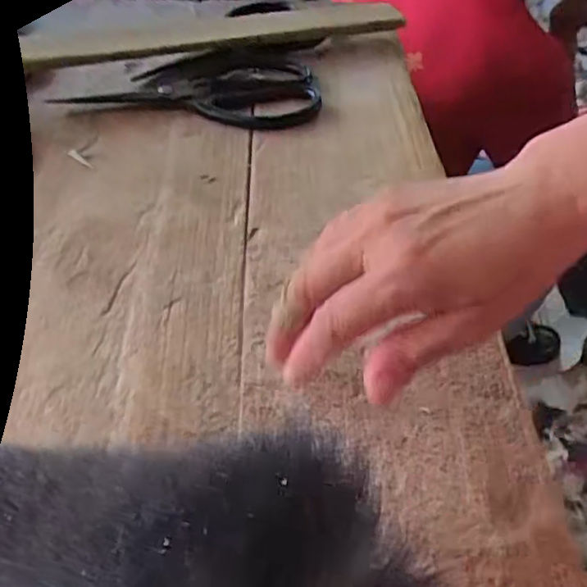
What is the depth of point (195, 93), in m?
0.509
